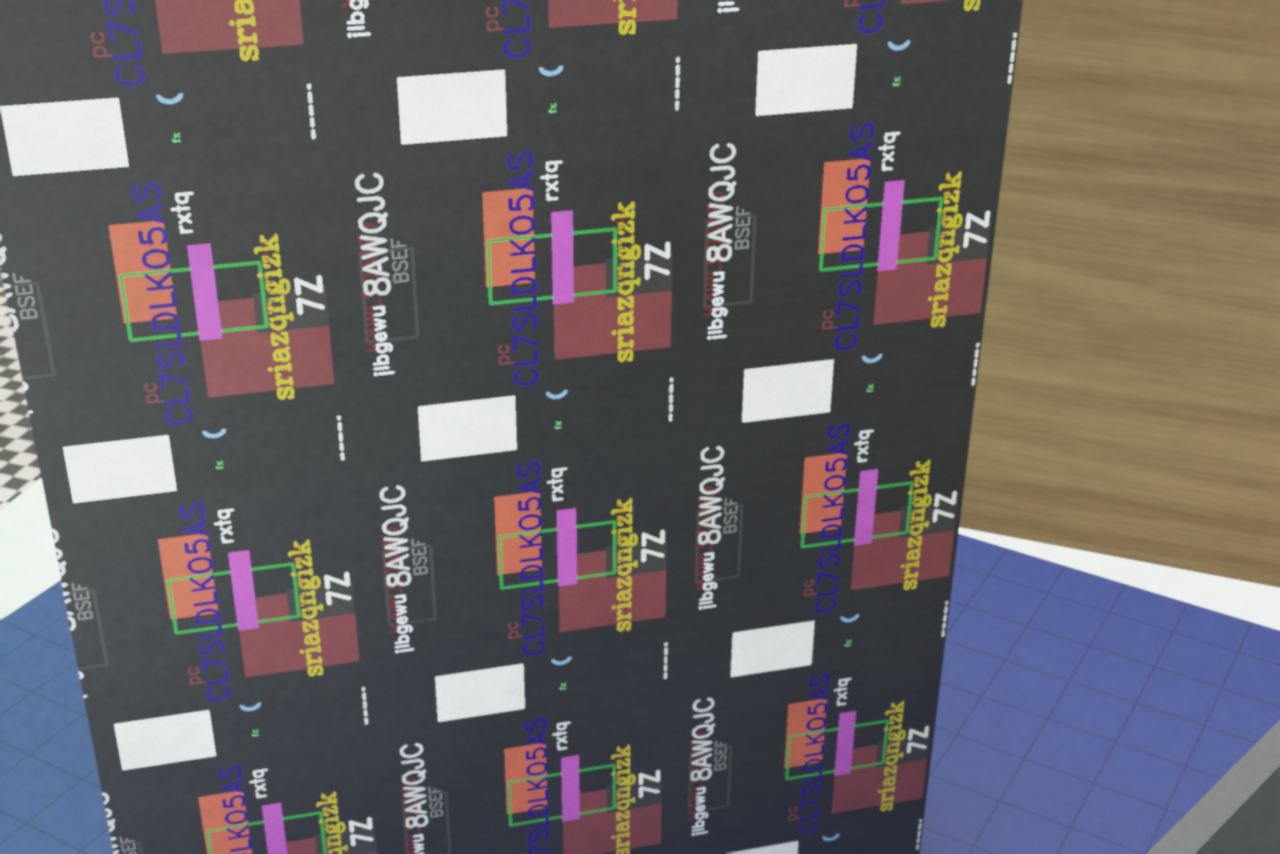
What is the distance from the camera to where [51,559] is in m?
0.61

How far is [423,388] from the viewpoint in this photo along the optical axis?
355 millimetres

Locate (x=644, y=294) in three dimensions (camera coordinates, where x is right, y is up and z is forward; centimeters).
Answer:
(0.1, 2.7, 35.7)

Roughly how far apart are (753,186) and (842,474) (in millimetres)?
76

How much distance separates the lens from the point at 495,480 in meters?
0.37

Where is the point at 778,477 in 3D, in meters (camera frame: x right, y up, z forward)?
(0.031, -0.011, 0.388)

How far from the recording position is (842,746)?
0.43m

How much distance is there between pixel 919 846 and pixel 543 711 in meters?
0.12

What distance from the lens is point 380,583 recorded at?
1.234 feet

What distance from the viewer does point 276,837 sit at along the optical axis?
1.325 feet

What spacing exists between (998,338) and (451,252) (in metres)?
0.58

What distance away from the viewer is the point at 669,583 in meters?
0.40

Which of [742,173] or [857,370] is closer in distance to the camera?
[742,173]

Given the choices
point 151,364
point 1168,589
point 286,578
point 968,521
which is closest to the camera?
point 151,364

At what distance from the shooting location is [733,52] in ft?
1.10

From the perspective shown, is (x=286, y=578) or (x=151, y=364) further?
(x=286, y=578)

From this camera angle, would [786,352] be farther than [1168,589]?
No

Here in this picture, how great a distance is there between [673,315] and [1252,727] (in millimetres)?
279

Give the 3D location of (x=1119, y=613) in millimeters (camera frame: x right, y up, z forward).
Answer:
(162, -63, 588)

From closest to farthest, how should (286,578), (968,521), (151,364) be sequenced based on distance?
(151,364) < (286,578) < (968,521)

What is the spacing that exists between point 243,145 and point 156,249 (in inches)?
1.03

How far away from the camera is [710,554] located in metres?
0.39

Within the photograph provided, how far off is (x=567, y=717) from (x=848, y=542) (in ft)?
0.25
